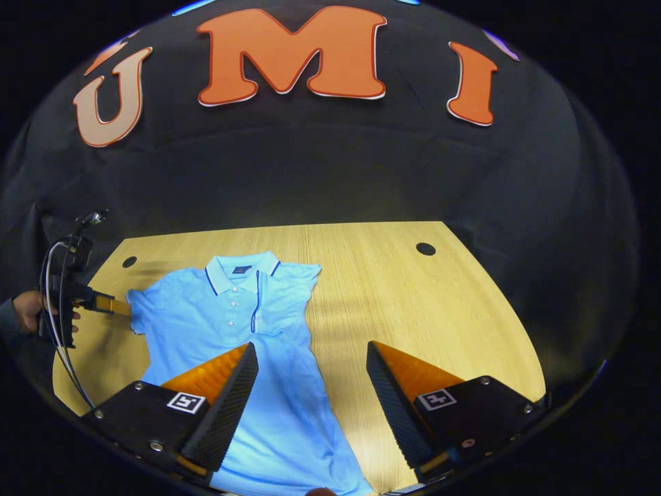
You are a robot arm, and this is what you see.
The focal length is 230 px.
What's the depth of the point at (159,180) in this frame? Answer in cm. Just the number.
=> 38.9
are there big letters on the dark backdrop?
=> yes, there are
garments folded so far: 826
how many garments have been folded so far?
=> 826 garments
Can you tell how far the point at (399,142) is from the camera? Answer in cm. Just the number.
=> 40.7
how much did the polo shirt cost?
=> can't tell from the photo
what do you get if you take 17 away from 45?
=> 45 minus 17 is 28.
How much more remote from the camera is the point at (275,225) than the wooden table at (430,311)? Answer in cm. Just the number.
=> 21.5
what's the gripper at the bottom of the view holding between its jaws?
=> nothing, its jaws look open
How far off is the light blue polo shirt at (223,324) from whoever took this picture? Answer in cm. Just the number.
=> 31.8
